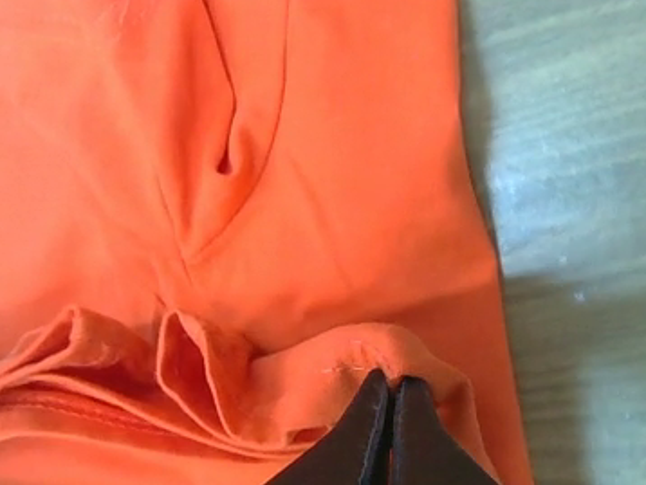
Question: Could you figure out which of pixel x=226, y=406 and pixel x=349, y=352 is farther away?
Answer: pixel x=226, y=406

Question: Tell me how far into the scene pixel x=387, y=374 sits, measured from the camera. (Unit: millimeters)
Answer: 145

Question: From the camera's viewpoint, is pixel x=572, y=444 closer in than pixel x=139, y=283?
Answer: Yep

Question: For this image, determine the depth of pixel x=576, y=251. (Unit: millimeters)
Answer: 179

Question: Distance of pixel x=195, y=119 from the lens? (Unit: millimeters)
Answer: 219

